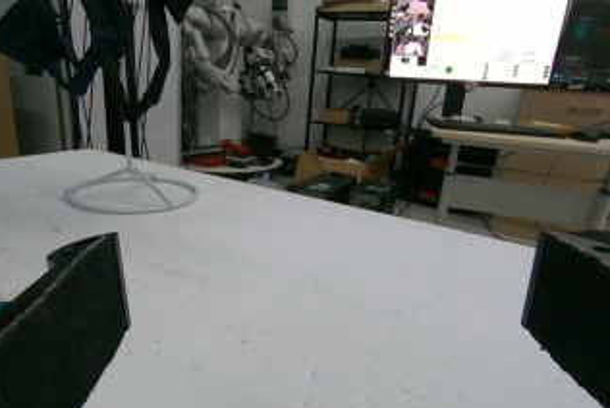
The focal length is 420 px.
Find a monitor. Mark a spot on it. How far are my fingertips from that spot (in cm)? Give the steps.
Where the fingertips would meet: pixel (313, 255), depth ≈ 11.2 cm
Monitor: pixel (460, 41), depth ≈ 155.0 cm
Ahead = object depth - fingertip depth = 155.0 - 11.2 = 143.8 cm
Right of the fingertips ≈ 66.1 cm
Down from the fingertips ≈ -71.0 cm
Total distance = √(ahead² + right² + down²) = √(143.8² + 66.1² + (-71.0)²) = 173.5 cm
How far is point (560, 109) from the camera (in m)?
2.110
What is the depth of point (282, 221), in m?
0.412
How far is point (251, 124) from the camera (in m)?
3.579
